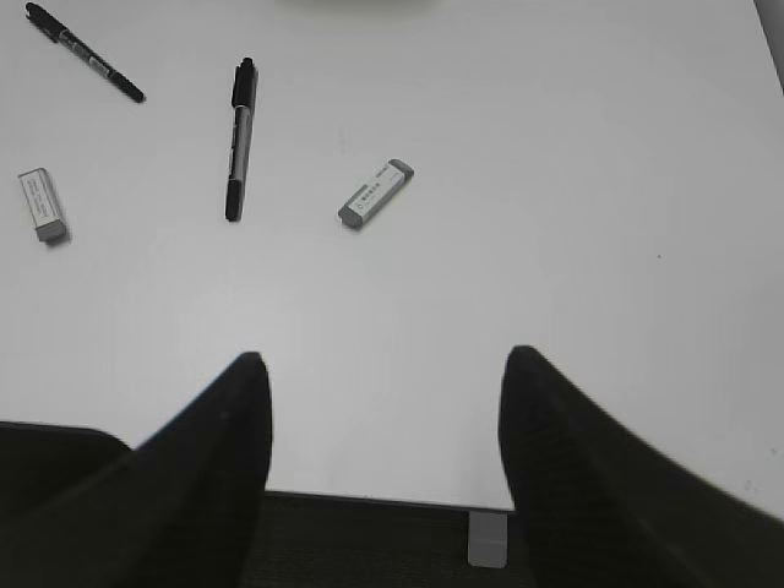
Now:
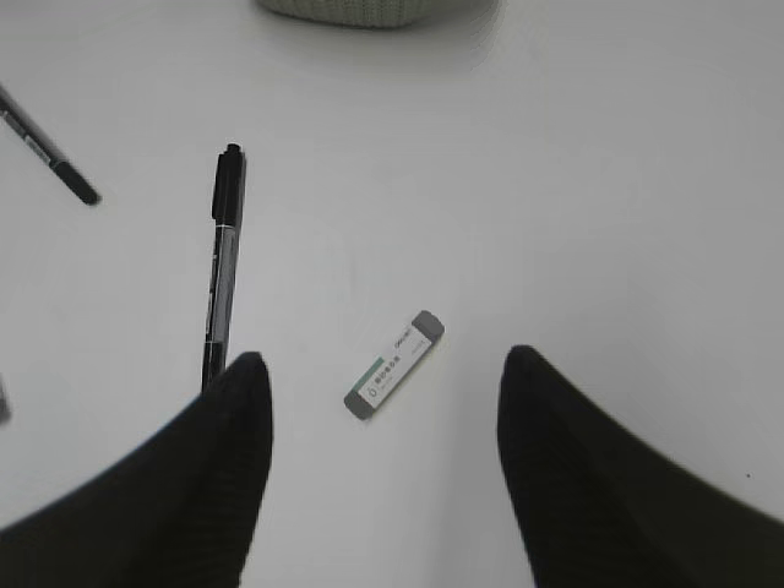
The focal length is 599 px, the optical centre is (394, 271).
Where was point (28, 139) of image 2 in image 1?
[92, 59]
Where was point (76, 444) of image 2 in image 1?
[124, 254]
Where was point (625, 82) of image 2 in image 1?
[539, 18]
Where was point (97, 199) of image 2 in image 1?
[143, 98]
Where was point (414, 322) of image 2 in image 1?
[390, 162]
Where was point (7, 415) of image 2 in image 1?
[69, 239]
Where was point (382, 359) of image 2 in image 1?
[366, 185]
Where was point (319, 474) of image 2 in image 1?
[320, 268]
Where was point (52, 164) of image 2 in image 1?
[109, 74]
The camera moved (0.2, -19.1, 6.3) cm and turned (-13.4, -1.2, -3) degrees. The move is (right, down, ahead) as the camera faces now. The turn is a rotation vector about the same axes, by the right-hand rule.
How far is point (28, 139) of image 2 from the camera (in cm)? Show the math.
Match in image 1: (92, 59)
Lens distortion: small
Corrected for the turn = (92, 59) rotated by (13.4, 1.2, 3) degrees = (88, -131)
Disparity in y = -131 − 139 = -270 px
Pixels from centre = -131 − 271 = -402 px
Depth = (focal length × move down − pixels from centre × move ahead) / disparity = (599 × (-19.1) − (-402) × 6.3) / (-270) = (-11440.9 − (-2532.6)) / (-270) = -8908.3 / (-270) = 33.0 cm
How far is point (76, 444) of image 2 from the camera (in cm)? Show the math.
Match in image 1: (124, 254)
Lens distortion: small
Corrected for the turn = (124, 254) rotated by (13.4, 1.2, 3) degrees = (134, 97)
Disparity in y = 97 − 444 = -347 px
Pixels from centre = 97 − 271 = -174 px
Depth = (focal length × move down − pixels from centre × move ahead) / disparity = (599 × (-19.1) − (-174) × 6.3) / (-347) = (-11440.9 − (-1096.2)) / (-347) = -10344.7 / (-347) = 29.8 cm
